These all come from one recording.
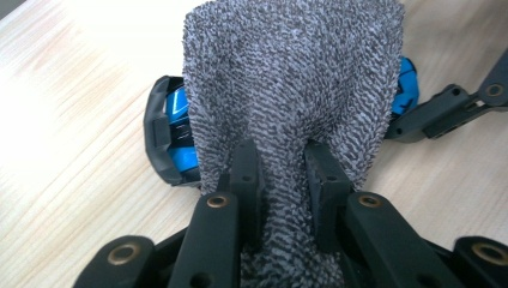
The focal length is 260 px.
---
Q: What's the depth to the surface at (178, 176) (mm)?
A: 130 mm
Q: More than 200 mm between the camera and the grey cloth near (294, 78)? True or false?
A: False
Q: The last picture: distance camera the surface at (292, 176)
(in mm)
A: 87 mm
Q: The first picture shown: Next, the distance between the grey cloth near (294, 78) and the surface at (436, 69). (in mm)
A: 119 mm
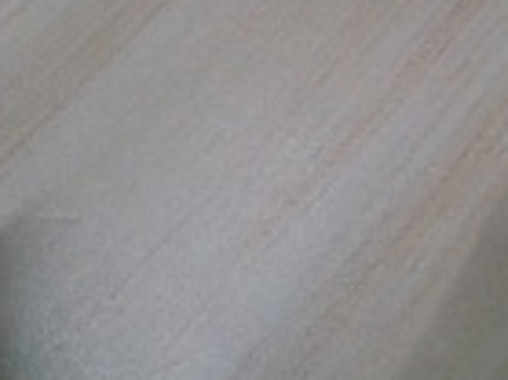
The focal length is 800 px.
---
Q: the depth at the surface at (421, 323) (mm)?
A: 107 mm
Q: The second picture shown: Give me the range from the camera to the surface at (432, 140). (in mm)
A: 120 mm
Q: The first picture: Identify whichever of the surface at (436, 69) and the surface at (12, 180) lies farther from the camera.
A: The surface at (12, 180)
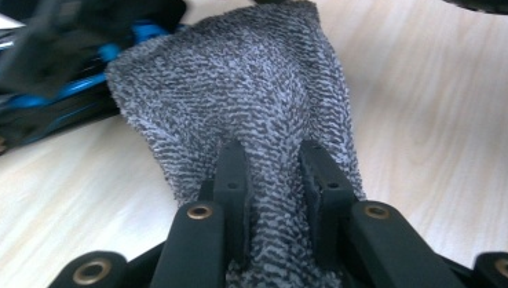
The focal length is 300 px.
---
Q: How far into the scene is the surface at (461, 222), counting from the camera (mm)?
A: 155 mm
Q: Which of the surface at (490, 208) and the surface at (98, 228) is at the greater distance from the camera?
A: The surface at (490, 208)
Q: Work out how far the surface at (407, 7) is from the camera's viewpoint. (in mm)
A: 233 mm
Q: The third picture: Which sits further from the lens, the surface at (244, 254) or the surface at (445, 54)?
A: The surface at (445, 54)
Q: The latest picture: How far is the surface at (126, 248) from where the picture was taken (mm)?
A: 135 mm
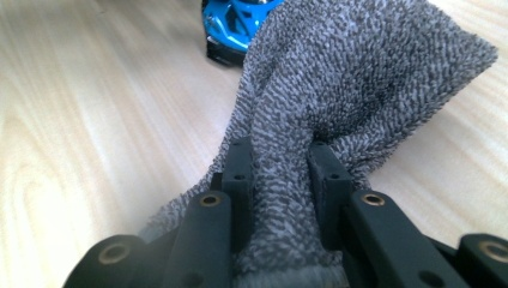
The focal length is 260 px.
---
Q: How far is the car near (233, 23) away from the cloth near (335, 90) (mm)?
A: 85 mm
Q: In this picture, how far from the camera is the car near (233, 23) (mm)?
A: 148 mm
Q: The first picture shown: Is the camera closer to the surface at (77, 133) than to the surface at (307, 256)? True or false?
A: False
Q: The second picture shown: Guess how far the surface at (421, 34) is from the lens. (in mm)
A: 128 mm
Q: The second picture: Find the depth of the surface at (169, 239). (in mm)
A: 110 mm
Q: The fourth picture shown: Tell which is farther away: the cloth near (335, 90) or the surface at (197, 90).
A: The surface at (197, 90)
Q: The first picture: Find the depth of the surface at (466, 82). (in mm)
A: 151 mm
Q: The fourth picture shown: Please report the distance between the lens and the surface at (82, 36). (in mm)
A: 185 mm
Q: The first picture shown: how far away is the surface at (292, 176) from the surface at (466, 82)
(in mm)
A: 137 mm
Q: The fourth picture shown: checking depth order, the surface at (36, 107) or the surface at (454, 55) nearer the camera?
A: The surface at (454, 55)
